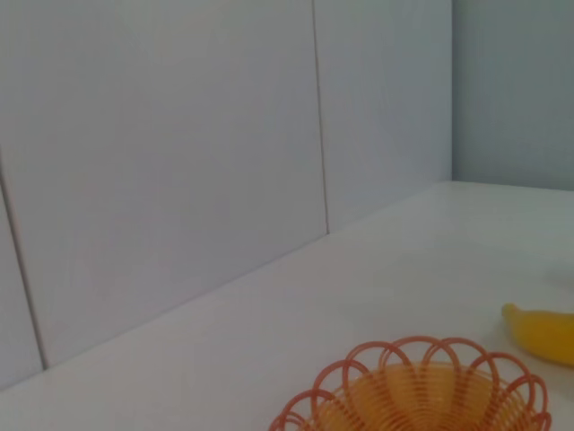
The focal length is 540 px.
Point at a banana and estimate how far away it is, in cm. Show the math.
Location: (543, 332)
Edge pixels: (535, 355), (542, 310)
Size in pixels = √((542 − 535)² + (355 − 310)²) = 46 px
Actual size ≈ 3.6 cm
Distance = focal length × actual size / size in pixels = 540 × 3.6 / 46 = 42.3 cm
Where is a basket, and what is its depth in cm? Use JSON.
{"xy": [427, 394], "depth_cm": 34.9}
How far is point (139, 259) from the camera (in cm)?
49.8
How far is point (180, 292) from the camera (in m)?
0.543
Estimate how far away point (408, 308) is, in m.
0.506
